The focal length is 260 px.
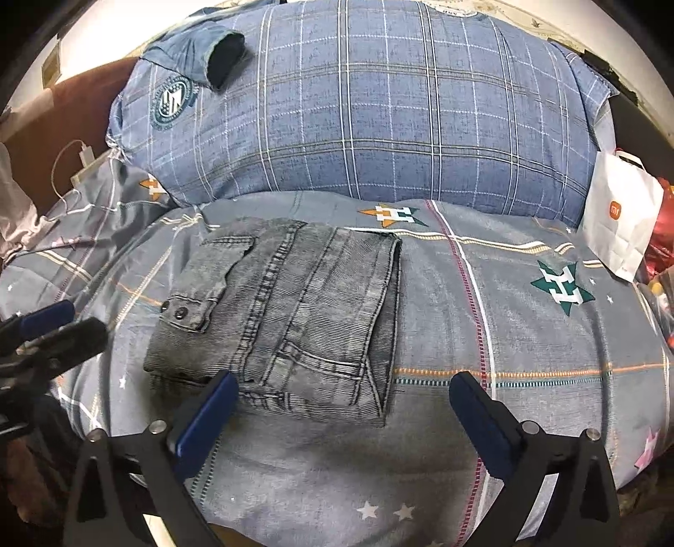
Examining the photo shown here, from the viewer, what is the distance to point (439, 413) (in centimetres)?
17.7

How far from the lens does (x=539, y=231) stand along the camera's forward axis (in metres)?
0.347

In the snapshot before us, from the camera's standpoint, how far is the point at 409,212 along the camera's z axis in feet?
1.325

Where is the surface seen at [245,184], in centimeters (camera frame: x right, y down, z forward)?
(-19.6, -22.7, 47.0)

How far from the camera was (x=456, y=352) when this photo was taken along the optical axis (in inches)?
8.58

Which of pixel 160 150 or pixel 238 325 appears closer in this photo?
pixel 238 325

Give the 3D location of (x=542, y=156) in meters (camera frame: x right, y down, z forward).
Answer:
(0.391, -0.270, 0.334)

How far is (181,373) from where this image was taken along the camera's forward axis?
0.573ft

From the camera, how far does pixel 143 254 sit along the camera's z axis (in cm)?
36.6

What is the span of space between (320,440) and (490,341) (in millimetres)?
185

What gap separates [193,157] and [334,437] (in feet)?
1.879

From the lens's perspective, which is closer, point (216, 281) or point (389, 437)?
point (389, 437)

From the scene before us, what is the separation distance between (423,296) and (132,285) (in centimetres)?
42.1

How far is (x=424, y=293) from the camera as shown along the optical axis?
266mm

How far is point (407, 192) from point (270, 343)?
0.395 meters

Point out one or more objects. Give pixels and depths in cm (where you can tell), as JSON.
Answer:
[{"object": "white paper bag", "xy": [624, 219]}, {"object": "charger cable", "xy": [87, 154]}, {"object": "blue shirt sleeve", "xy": [211, 46]}, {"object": "large blue plaid pillow", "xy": [358, 105], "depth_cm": 36.3}]

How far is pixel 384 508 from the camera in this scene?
5.21 inches

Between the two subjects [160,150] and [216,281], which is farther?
[160,150]
